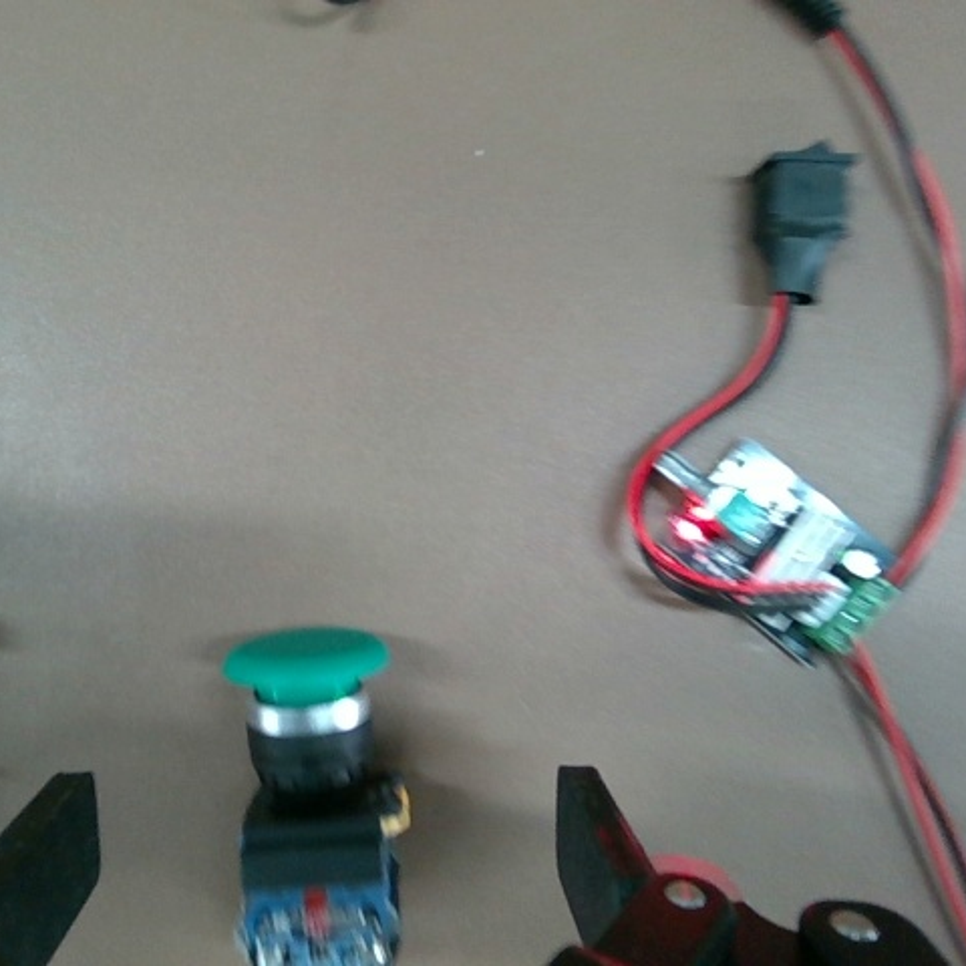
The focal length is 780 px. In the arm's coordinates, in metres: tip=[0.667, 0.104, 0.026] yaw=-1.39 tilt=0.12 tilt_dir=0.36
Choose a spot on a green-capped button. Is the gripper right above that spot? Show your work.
Green-capped button: at (310, 795)
Going straight down, the gripper lands at: (336, 767)
Error right in the image ≈ -0.006 m
Error up in the image ≈ -0.007 m
Image right, in the arm's axes = (cos(yaw), sin(yaw)) = (cos(-1.39), sin(-1.39)) = (0.180, -0.984)
Image up, in the arm's axes = (-sin(yaw), cos(yaw)) = (0.984, 0.180)
Move = error right × image right + error up × image up = -0.006 × (0.180, -0.984) + (-0.007) × (0.984, 0.180) = (-0.008, 0.005) m
Goal = tip + move = (0.667, 0.104) + (-0.008, 0.005) = (0.659, 0.109) m
Distance to move = √((-0.008)² + 0.005²) = 0.009 m
Lined up (within 0.02 m)? 0.009 < 0.02, so yes
